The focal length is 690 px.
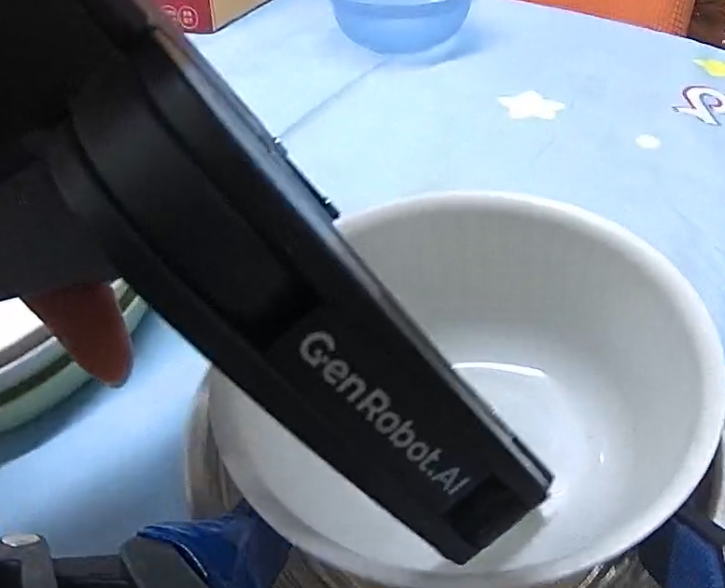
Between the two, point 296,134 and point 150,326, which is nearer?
point 150,326

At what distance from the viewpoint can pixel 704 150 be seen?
347 mm

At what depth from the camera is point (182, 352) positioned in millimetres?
260

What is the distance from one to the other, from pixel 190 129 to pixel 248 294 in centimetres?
2.1

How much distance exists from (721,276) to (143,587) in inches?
10.56

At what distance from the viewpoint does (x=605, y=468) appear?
13.6 cm

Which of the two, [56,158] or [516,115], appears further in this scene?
[516,115]

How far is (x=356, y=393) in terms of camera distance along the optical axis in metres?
0.092

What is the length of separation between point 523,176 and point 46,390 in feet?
0.776

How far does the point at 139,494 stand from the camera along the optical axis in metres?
0.214

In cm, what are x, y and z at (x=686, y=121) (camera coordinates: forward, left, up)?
(37.3, -18.8, 10.5)

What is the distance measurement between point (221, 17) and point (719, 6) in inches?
36.54

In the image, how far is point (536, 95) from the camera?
0.399 meters

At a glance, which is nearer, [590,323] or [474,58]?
[590,323]

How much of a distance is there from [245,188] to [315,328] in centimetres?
2.0

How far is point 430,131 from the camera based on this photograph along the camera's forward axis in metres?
0.370

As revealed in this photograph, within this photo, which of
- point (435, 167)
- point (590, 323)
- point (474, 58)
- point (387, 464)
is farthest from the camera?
point (474, 58)

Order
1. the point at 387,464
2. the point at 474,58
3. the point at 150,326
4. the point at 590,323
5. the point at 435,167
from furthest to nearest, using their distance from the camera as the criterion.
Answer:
the point at 474,58
the point at 435,167
the point at 150,326
the point at 590,323
the point at 387,464

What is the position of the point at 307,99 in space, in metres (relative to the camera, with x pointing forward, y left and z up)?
(0.409, 0.035, 0.117)

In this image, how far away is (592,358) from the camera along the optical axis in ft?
0.488

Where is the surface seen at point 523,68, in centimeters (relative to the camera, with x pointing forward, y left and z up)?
(42.8, -10.1, 14.7)

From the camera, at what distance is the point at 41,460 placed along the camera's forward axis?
0.740 ft

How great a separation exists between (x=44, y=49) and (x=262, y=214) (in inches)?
1.29
